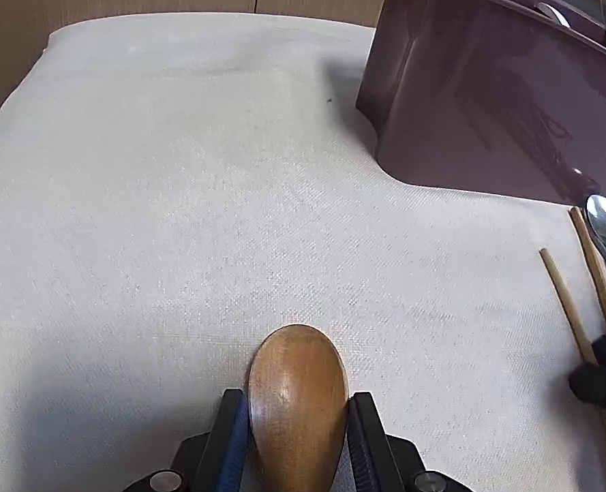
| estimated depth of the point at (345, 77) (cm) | 26.1 |
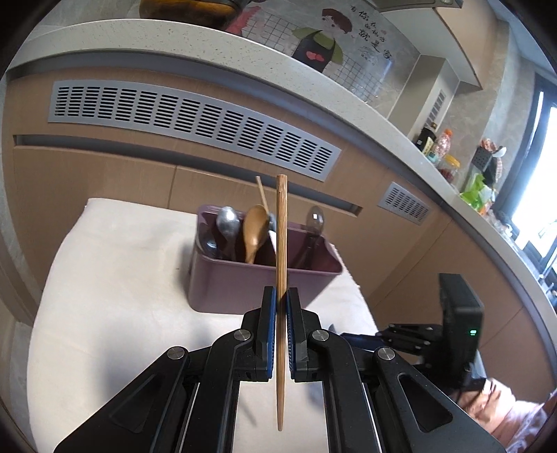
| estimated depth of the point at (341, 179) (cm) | 44.6 |
